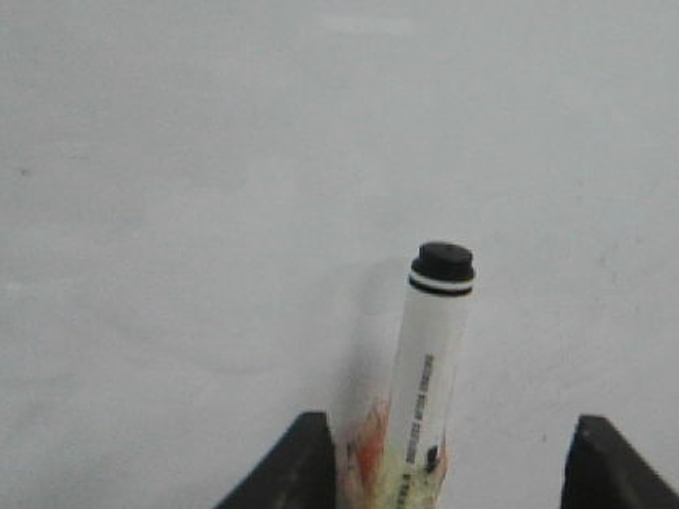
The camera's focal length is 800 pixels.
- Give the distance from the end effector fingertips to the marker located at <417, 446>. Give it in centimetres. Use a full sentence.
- The separation between the fingertips and the marker located at <417, 446> measures 7.9 centimetres.
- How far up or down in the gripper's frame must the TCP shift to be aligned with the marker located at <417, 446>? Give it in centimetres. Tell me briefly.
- Move 4.2 centimetres down.
